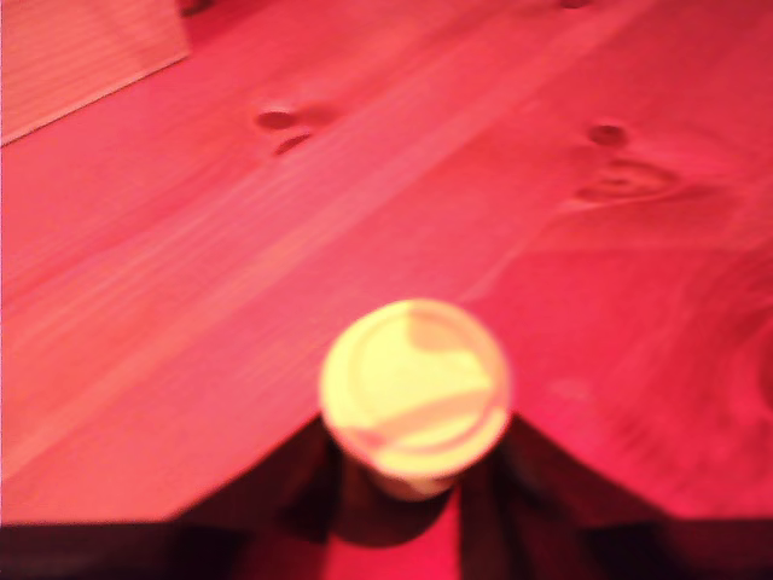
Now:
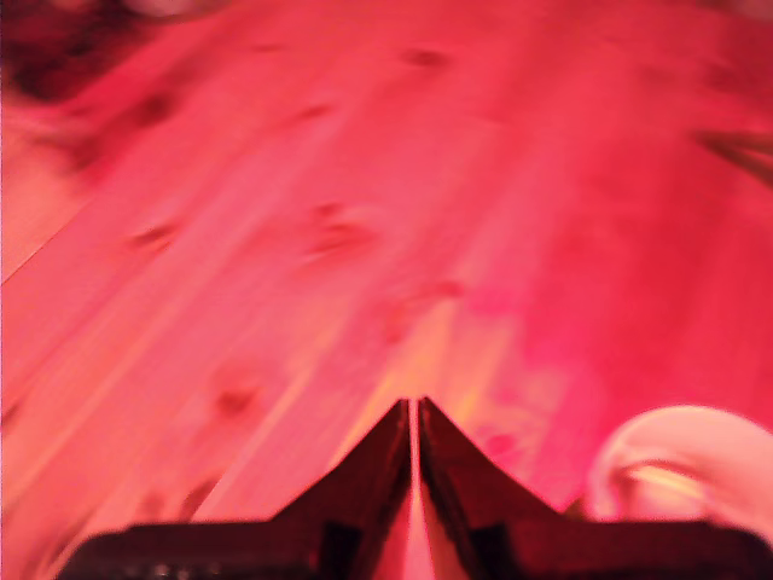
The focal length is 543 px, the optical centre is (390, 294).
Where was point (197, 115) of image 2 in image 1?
out of view
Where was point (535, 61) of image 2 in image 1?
out of view
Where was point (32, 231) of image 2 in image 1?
[89, 61]
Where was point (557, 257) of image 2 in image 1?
out of view
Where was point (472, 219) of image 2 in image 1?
out of view
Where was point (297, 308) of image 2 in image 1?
[560, 289]
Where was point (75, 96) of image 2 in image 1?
out of view
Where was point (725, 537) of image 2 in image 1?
on the gripper
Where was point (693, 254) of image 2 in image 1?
out of view
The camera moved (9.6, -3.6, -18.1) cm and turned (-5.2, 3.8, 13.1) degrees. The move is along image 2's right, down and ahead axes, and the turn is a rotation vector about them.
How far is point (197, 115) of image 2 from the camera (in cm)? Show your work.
Match in image 1: out of view, so can't triangulate
Depth ≈ 45.0 cm
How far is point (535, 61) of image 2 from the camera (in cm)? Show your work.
Match in image 1: out of view, so can't triangulate
Depth ≈ 44.7 cm
